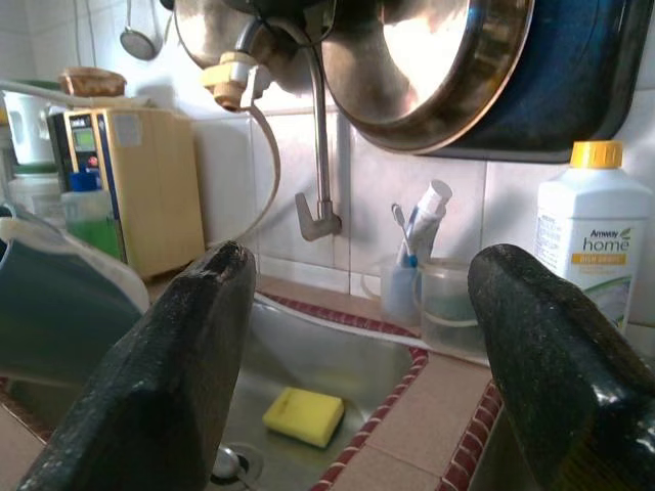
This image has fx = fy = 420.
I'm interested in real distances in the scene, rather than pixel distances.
Operator: Measure pixel (278, 132) to pixel (396, 449), straight line. Tell me briefly.
Robot: I get 0.494 metres.
Operator: Please report the distance between the lens and pixel (499, 76). Tell me briefly.
Robot: It's 0.400 metres away.
Operator: which is deeper pixel (514, 388) or pixel (261, 120)
Tell me briefly.
Robot: It's pixel (261, 120).
